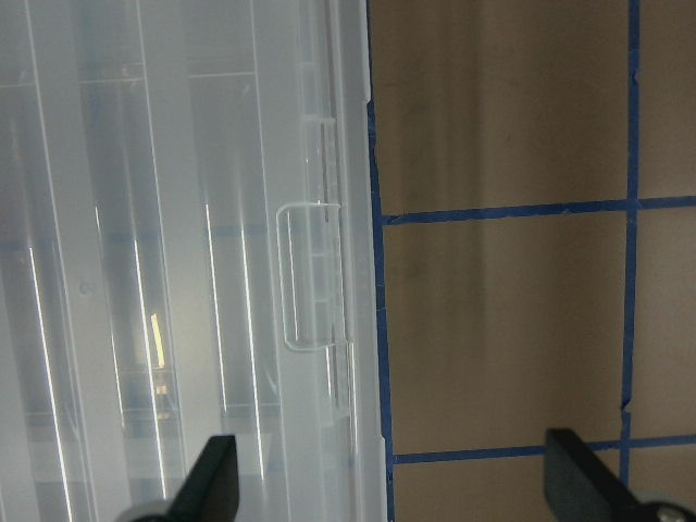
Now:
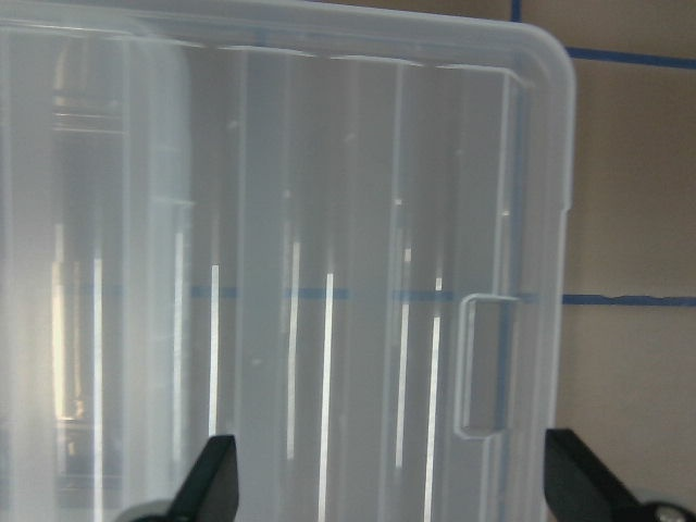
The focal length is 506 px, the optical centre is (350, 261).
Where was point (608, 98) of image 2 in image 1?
out of view
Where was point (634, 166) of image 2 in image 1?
out of view
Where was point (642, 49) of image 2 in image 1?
out of view
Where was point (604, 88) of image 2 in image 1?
out of view
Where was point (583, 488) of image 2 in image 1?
on the gripper
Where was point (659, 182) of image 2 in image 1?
out of view
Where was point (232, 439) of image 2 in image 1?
on the gripper
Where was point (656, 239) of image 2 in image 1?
out of view
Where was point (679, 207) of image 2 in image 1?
out of view
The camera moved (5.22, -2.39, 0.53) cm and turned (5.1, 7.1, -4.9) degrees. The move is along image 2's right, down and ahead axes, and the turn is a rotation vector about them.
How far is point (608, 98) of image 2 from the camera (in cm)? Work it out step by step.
Same point in image 1: out of view, so can't triangulate
Depth by eye ≈ 49.0 cm
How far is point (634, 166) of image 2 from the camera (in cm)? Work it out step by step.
Same point in image 1: out of view, so can't triangulate
Depth by eye ≈ 49.8 cm
